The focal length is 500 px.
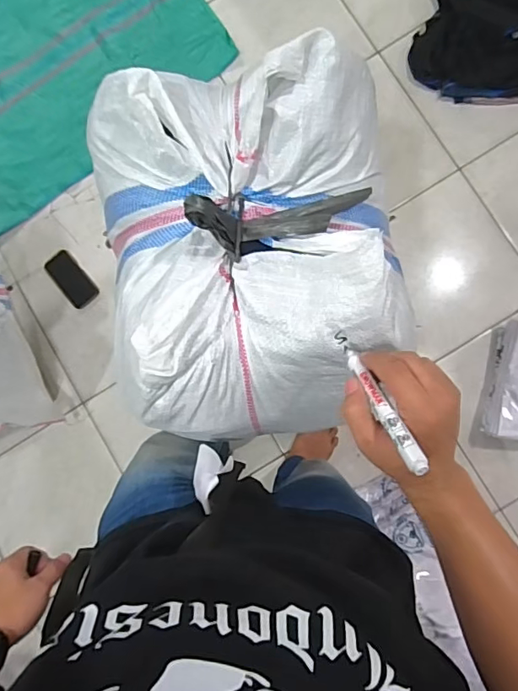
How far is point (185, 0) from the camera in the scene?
1.414 m

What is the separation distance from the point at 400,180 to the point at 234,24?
0.661m

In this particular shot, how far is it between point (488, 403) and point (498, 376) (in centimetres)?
8.1

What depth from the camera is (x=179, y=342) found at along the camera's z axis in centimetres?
46.2

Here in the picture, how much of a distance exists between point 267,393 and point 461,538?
9.43 inches

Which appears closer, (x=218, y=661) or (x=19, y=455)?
(x=218, y=661)

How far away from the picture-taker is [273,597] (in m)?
0.345

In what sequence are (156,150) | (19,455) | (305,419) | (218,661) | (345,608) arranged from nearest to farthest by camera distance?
(218,661)
(345,608)
(156,150)
(305,419)
(19,455)

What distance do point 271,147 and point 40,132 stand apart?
4.140ft

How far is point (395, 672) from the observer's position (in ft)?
1.025

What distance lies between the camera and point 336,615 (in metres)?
0.336

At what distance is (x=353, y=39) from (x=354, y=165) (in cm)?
106.1

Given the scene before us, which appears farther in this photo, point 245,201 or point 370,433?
point 245,201

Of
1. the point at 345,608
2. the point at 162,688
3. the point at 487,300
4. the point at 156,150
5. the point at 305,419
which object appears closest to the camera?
the point at 162,688

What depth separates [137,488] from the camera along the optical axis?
25.35 inches

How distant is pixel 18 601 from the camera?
51.3 cm

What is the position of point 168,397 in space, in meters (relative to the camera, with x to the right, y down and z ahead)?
(-0.090, 0.052, 0.507)

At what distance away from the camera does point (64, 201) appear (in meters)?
1.438

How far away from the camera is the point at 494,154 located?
1.297m

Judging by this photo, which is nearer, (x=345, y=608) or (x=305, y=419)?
(x=345, y=608)

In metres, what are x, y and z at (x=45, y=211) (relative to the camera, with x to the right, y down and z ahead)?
(-0.603, -0.386, 1.439)

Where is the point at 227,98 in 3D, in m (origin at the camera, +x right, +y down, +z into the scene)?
(-0.034, -0.278, 0.550)

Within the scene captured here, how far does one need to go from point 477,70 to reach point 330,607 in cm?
144.9
